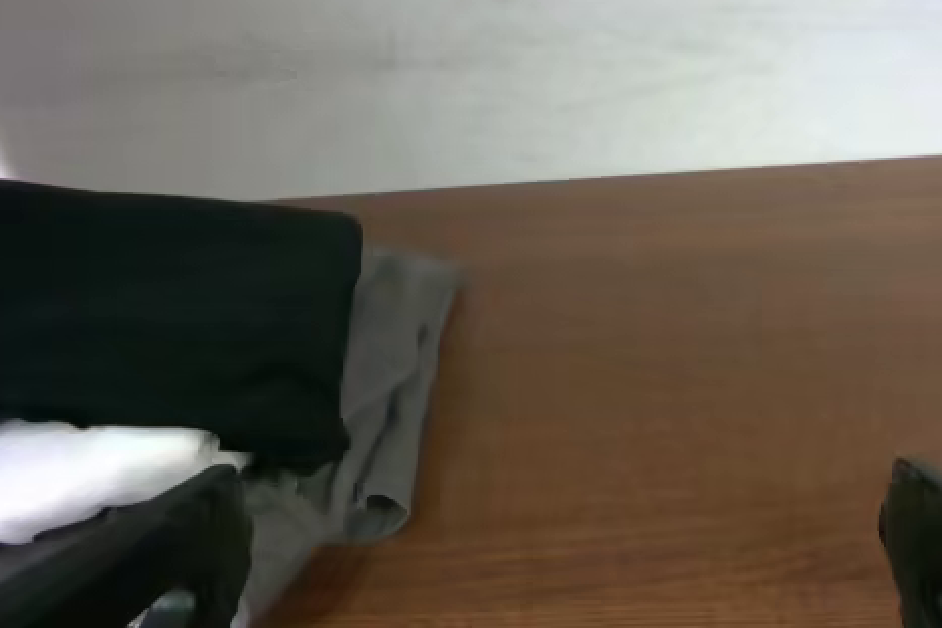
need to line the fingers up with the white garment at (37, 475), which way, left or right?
Left, I think.
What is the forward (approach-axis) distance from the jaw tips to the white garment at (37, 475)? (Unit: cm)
I'd say 10.9 centimetres.
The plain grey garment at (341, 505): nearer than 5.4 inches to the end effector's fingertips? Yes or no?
no
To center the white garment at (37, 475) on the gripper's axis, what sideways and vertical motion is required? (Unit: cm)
Aligning the claw with the white garment at (37, 475) in the gripper's own frame takes 19.7 centimetres to the left and 10.3 centimetres down.
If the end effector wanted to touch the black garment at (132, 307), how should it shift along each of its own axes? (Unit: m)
Move 0.188 metres to the left, 0.066 metres down and 0.170 metres forward.
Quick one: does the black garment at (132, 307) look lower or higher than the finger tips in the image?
In the image, the black garment at (132, 307) appears higher than the finger tips.
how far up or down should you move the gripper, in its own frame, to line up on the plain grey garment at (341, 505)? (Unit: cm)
Shift 14.1 centimetres down.
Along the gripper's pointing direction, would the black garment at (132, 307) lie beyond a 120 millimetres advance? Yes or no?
yes
